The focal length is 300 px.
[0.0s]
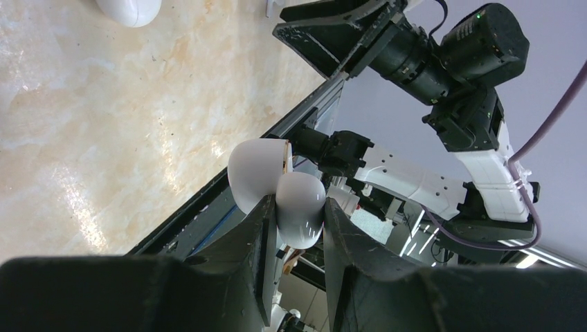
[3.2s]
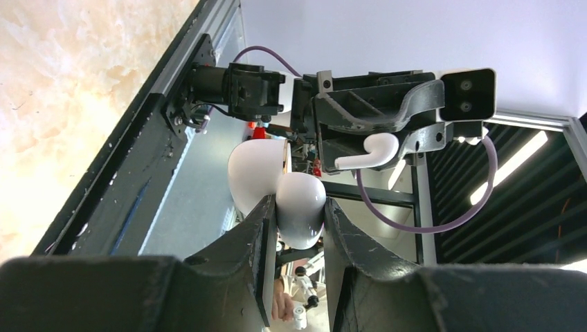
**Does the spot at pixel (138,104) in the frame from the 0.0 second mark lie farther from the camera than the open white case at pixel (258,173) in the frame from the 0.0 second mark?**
yes

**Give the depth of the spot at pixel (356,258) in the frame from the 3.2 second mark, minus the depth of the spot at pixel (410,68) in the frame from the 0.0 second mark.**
-24.9 cm

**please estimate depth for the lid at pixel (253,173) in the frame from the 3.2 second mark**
approximately 13.5 cm

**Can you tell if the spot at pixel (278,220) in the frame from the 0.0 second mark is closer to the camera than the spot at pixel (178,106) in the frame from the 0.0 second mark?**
yes

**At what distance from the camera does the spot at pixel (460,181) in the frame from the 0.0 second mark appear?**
approximately 53.8 cm

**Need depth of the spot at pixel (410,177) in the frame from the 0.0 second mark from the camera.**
approximately 54.3 cm

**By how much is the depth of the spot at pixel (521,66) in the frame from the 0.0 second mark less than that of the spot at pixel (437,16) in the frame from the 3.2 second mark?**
39.2 cm

